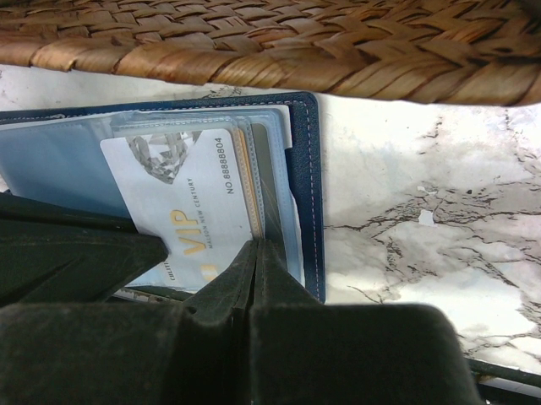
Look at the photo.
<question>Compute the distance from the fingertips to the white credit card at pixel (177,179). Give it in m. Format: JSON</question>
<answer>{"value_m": 0.046}</answer>
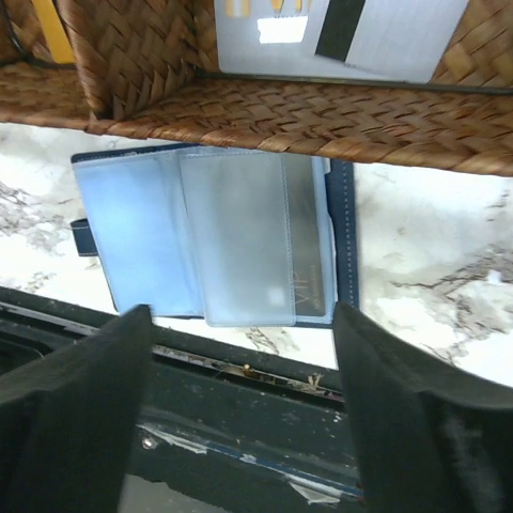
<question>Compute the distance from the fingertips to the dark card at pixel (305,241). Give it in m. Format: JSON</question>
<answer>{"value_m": 0.072}</answer>
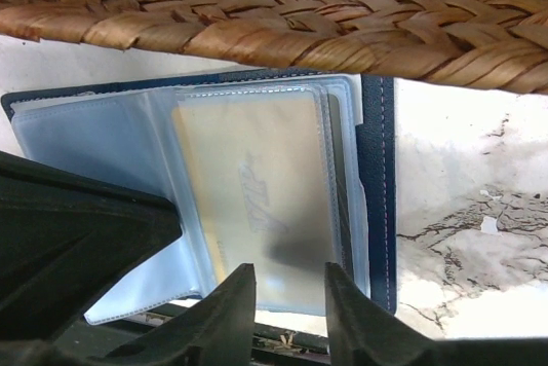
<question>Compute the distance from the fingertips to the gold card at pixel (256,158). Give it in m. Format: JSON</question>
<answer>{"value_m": 0.044}</answer>
